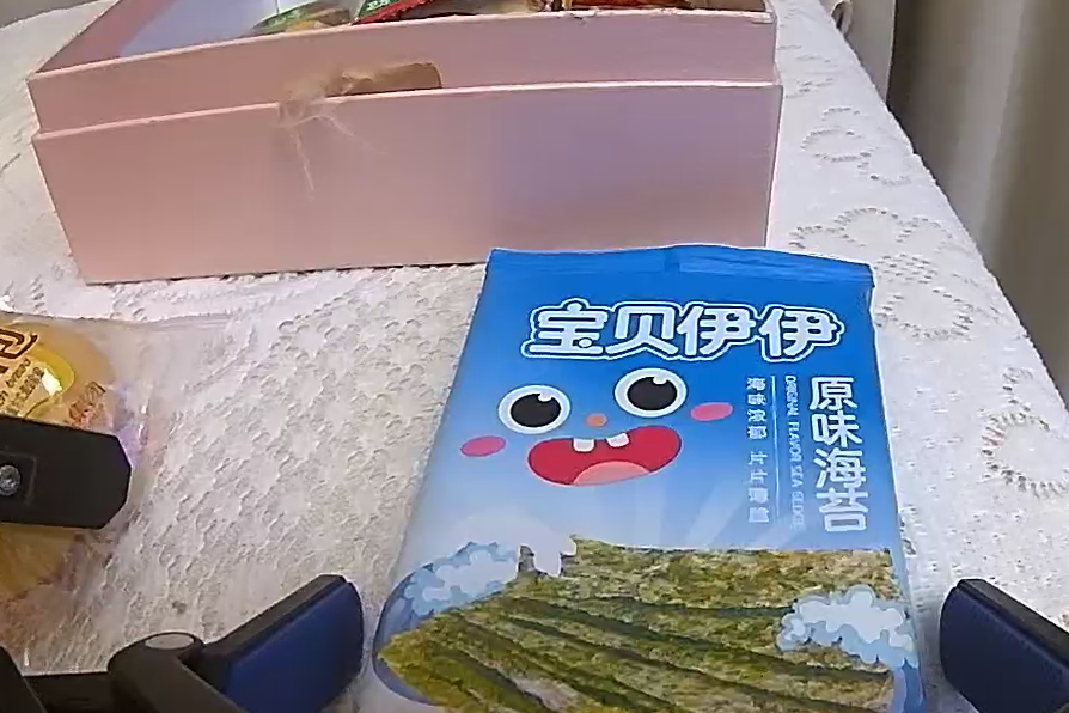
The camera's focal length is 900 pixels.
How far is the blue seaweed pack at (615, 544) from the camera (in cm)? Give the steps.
Real size ≈ 7.6 cm
Edges: (405, 545), (900, 543)
Size in pixels = √((900 - 405)² + (545 - 543)²) = 495 px
Distance = focal length × real size / size in pixels = 900 × 7.6 / 495 = 13.8 cm
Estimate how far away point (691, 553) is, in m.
0.13
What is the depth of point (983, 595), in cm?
11.2
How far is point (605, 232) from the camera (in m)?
0.23
